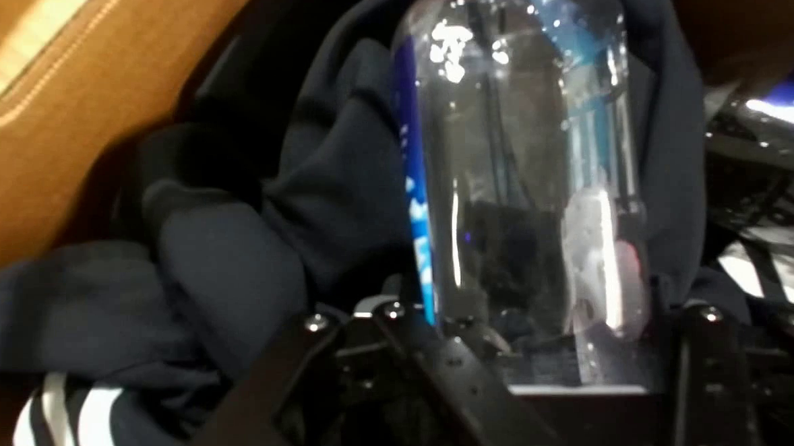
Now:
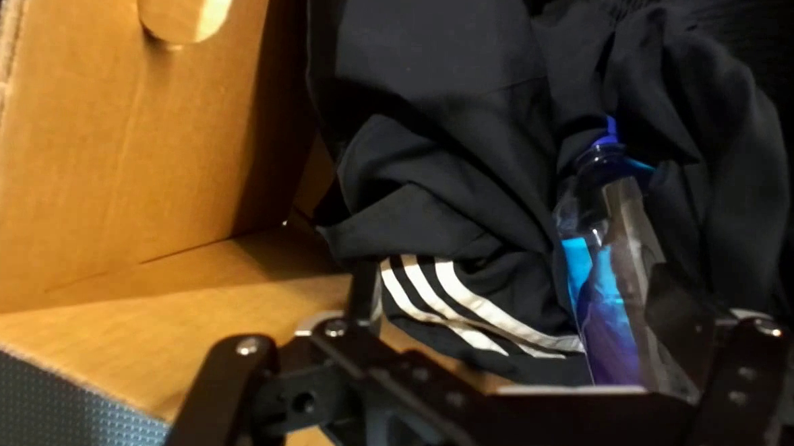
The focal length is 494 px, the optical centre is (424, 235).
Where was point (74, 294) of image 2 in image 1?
out of view
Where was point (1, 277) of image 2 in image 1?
out of view
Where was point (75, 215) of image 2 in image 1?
out of view
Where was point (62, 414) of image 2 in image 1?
out of view
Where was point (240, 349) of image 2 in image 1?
on the gripper
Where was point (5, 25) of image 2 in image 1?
out of view
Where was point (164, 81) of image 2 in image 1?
out of view
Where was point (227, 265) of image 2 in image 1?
out of view
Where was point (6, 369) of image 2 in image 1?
out of view
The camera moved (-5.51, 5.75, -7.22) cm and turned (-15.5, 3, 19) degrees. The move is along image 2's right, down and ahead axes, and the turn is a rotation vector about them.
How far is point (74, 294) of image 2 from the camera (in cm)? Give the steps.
Match in image 1: out of view, so can't triangulate
Depth by eye ≈ 19.0 cm
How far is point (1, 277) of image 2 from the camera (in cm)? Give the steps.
Match in image 1: out of view, so can't triangulate
Depth by eye ≈ 16.2 cm
